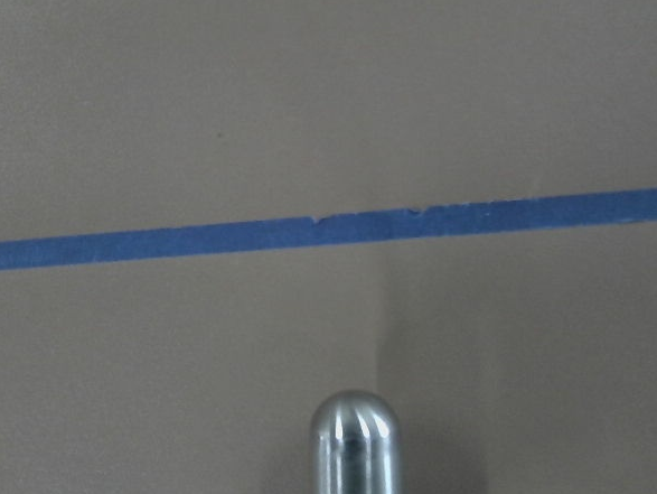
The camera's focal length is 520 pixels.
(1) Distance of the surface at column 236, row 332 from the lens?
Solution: 17.2 cm
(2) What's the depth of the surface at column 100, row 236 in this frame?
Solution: 17.7 cm
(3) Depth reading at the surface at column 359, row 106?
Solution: 17.0 cm
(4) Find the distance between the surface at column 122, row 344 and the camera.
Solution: 17.6 cm
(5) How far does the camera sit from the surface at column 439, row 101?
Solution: 16.8 cm
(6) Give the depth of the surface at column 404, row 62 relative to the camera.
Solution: 16.9 cm
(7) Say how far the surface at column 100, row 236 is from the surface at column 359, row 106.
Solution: 9.8 cm
